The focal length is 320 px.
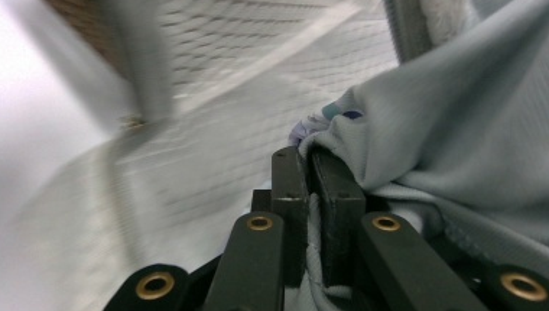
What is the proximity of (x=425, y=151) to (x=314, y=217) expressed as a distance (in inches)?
1.34

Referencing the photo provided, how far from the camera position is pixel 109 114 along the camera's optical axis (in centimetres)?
19.7

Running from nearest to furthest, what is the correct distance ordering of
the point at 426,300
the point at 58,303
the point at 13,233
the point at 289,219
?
1. the point at 426,300
2. the point at 289,219
3. the point at 58,303
4. the point at 13,233

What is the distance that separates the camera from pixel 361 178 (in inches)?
3.29

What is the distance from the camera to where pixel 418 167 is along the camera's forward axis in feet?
0.274

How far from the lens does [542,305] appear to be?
5.0 centimetres

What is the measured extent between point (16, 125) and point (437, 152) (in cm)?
23.9

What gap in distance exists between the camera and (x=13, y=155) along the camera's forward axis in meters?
0.185

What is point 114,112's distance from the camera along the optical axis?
0.198m

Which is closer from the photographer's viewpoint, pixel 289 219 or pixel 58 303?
pixel 289 219

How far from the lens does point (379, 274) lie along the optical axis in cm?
6.0

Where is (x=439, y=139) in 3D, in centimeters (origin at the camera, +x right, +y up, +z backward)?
(4.2, 0.4, -8.0)

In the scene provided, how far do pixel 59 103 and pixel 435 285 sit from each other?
0.779 ft

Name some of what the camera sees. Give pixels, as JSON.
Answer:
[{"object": "garment", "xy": [480, 125]}]

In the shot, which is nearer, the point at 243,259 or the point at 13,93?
the point at 243,259

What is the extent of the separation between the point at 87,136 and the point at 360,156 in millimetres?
170

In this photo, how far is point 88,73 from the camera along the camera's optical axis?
0.224m

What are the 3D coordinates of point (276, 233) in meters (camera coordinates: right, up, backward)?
(0.001, -0.017, -0.069)
